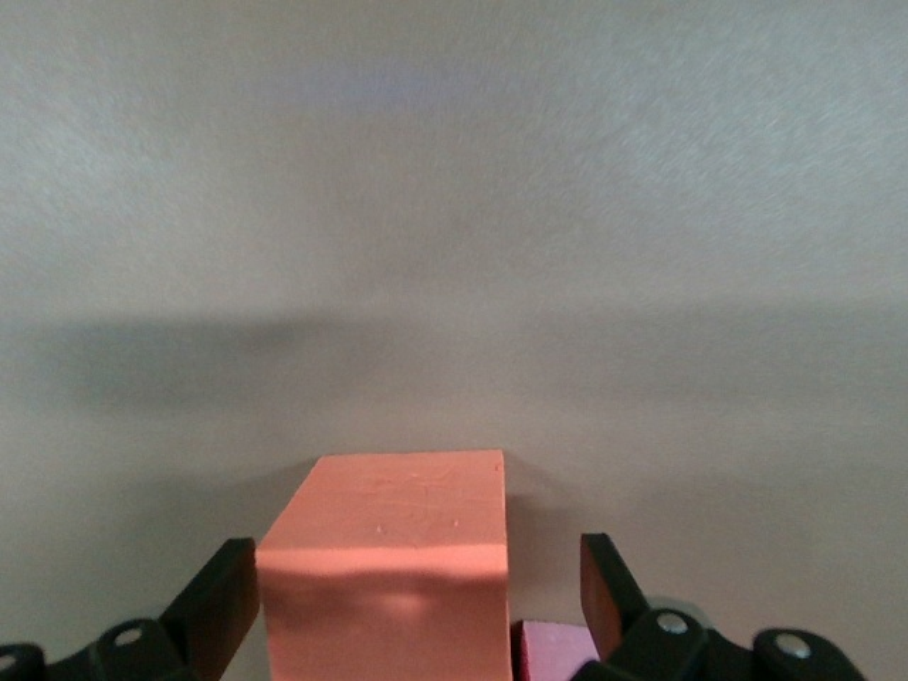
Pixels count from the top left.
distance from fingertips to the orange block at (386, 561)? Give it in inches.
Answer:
1.5
